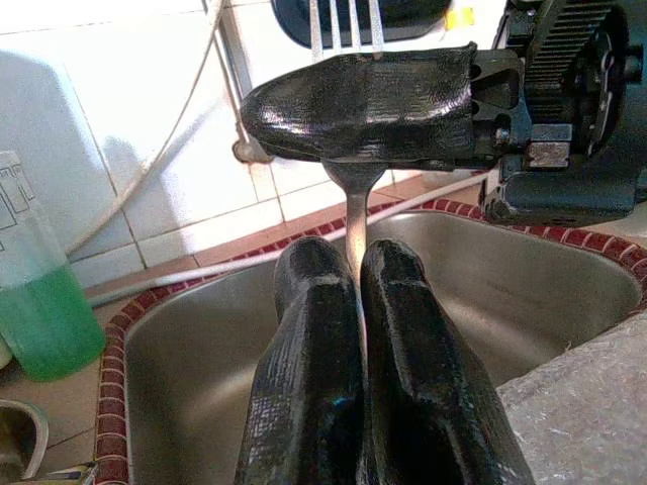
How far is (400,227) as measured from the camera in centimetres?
54.2

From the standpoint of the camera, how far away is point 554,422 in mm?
179

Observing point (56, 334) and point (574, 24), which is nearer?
point (574, 24)

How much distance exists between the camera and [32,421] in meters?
0.240

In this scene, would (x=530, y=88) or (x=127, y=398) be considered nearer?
(x=530, y=88)

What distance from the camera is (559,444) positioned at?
0.169 meters

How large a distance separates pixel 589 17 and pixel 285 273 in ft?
0.296

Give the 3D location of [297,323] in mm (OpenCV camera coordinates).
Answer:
(-5, 13, 67)

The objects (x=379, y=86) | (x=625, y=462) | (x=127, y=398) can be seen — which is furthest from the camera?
(x=127, y=398)

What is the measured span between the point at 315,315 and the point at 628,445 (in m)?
0.172

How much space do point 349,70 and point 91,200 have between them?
0.441 metres

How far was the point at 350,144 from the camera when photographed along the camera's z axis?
11.9 cm

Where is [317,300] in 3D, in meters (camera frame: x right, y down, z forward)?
(-0.001, 0.010, 0.071)

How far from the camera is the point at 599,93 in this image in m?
0.096

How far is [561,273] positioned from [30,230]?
464 millimetres

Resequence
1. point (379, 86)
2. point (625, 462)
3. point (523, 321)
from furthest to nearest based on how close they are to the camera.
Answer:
point (523, 321), point (625, 462), point (379, 86)

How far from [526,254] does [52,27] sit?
547mm

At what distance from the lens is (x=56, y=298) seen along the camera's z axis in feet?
1.025

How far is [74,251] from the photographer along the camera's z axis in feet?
1.513

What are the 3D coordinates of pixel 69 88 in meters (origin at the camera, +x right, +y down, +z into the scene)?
(-0.276, -0.165, 0.434)

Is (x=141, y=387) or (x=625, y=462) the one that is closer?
(x=625, y=462)

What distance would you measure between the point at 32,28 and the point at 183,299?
0.314 metres

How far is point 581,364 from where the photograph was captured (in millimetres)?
206
